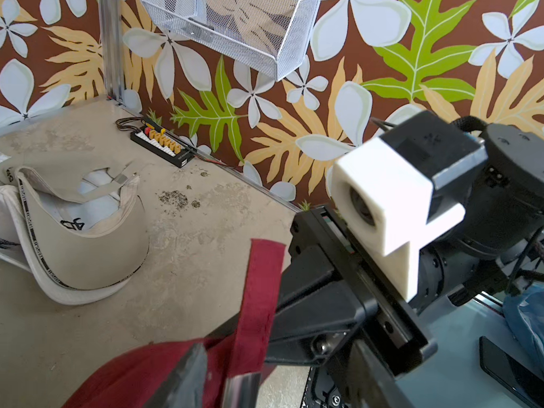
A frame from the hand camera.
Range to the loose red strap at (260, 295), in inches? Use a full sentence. The distance between the lens and the loose red strap at (260, 295) is 4.7 in.
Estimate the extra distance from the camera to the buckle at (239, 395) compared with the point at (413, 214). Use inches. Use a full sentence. Along the optical axis, the buckle at (239, 395) is offset behind the point at (413, 214) by 1.1 in.
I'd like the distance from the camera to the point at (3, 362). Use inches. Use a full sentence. The picture puts the point at (3, 362) at a depth of 13.0 in.
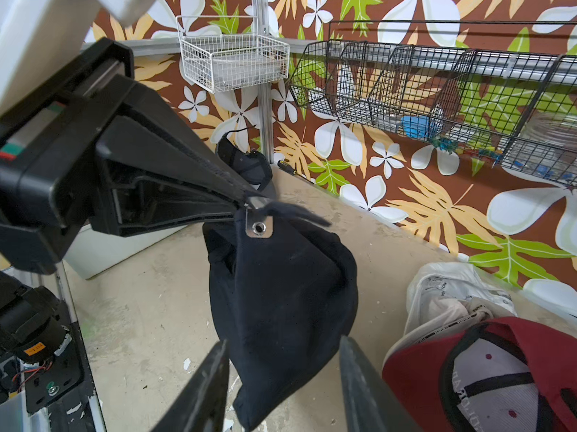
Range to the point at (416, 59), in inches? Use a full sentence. The distance between the lens and the point at (416, 59) is 19.7 in.
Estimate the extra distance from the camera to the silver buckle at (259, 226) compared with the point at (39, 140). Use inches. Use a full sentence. Along the optical axis, the silver buckle at (259, 226) is offset behind the point at (39, 140) by 2.0 in.
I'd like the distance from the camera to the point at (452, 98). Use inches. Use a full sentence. The picture puts the point at (452, 98) at a depth of 20.0 in.
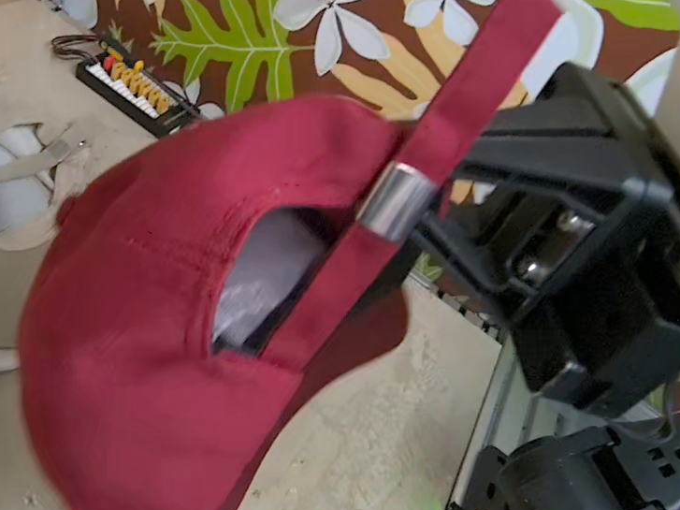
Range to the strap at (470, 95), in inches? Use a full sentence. The distance between the lens and the strap at (470, 95) is 7.3 in.
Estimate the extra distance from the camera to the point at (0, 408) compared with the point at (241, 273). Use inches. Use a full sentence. Along the optical axis, the point at (0, 408) is offset behind the point at (241, 273) by 9.0 in.
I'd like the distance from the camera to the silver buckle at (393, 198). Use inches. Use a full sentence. The picture puts the silver buckle at (393, 198) at a depth of 7.3 in.
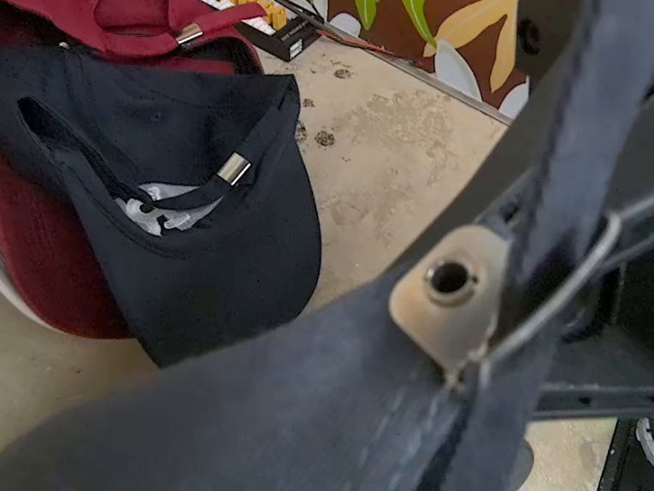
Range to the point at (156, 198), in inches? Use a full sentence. The distance between the lens and the point at (156, 198) is 16.6 in.
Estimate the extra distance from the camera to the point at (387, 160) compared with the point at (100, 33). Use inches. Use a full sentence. Along the optical axis, the point at (387, 160) is offset behind the point at (100, 33) by 3.9 in.
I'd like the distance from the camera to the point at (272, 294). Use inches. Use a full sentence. The picture puts the point at (272, 294) at a depth of 16.4 in.
